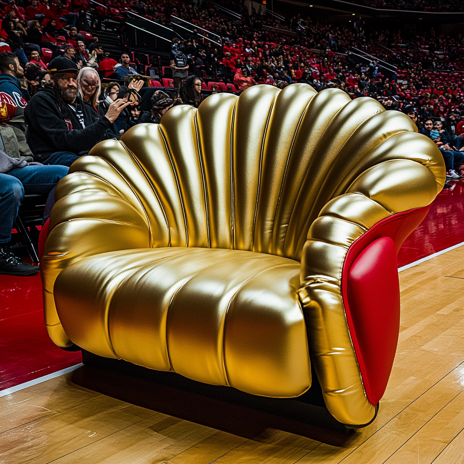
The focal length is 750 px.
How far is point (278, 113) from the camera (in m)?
2.83
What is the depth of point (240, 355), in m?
2.09
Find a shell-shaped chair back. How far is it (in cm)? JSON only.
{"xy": [250, 165], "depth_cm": 284.6}
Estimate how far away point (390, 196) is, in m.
2.23
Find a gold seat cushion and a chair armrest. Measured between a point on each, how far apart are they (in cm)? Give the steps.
Gold seat cushion: at (193, 314), depth ≈ 216.8 cm
Chair armrest: at (332, 268), depth ≈ 207.9 cm
Gap across the image ≈ 41.3 cm
Depth gap = 216.8 - 207.9 = 8.9 cm
Distance = √(gap across the image² + depth gap²) = √(41.3² + 8.9²) = 42.2 cm
